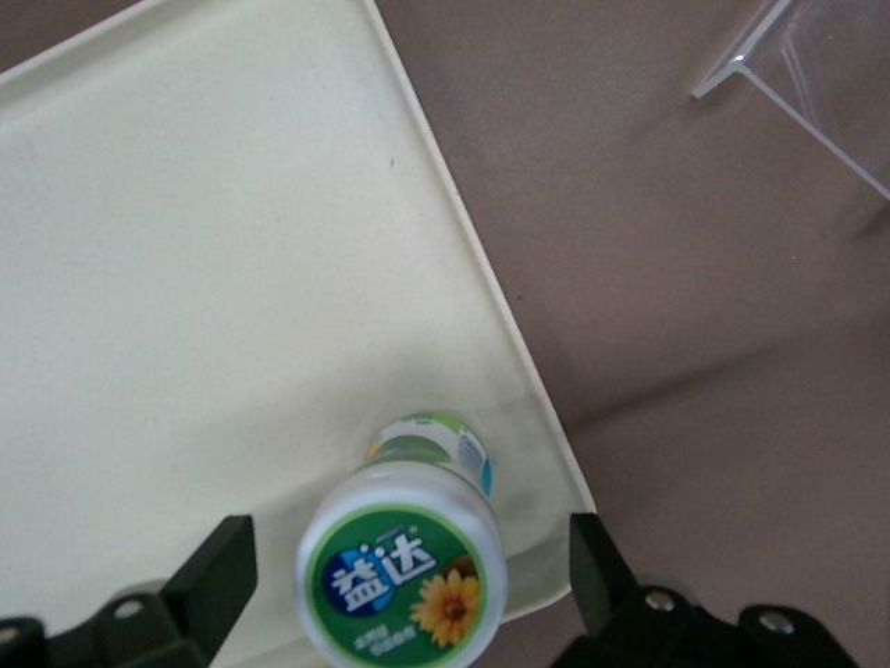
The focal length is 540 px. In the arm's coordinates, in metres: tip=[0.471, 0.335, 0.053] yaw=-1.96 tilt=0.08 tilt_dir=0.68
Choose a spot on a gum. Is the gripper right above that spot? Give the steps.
Gum: pixel (401, 574)
Where the gripper would land: (417, 519)
Error right in the picture ~ -0.002 m
Error up in the picture ~ -0.006 m
Picture right, in the arm's axes = (cos(yaw), sin(yaw)) = (cos(-1.96), sin(-1.96)) = (-0.379, -0.925)
Picture up, in the arm's axes = (-sin(yaw), cos(yaw)) = (0.925, -0.379)
Move = error right * picture right + error up * picture up = -0.002 * (-0.379, -0.925) + (-0.006) * (0.925, -0.379) = (-0.005, 0.004) m
Goal = tip + move = (0.471, 0.335) + (-0.005, 0.004) = (0.466, 0.339) m
Length of the move = sqrt((-0.005)**2 + 0.004**2) = 0.006 m
Lined up (within 0.02 m)? 0.006 < 0.02, so yes
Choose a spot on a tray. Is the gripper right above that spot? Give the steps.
Tray: pixel (209, 279)
Where the gripper would land: (417, 519)
Error right in the picture ~ -0.090 m
Error up in the picture ~ 0.071 m
Picture right, in the arm's axes = (cos(yaw), sin(yaw)) = (cos(-1.96), sin(-1.96)) = (-0.379, -0.925)
Picture up, in the arm's axes = (-sin(yaw), cos(yaw)) = (0.925, -0.379)
Move = error right * picture right + error up * picture up = -0.090 * (-0.379, -0.925) + 0.071 * (0.925, -0.379) = (0.100, 0.056) m
Goal = tip + move = (0.471, 0.335) + (0.100, 0.056) = (0.571, 0.391) m
Length of the move = sqrt(0.100**2 + 0.056**2) = 0.115 m
Lined up (within 0.02 m)? 0.115 >= 0.02, so no
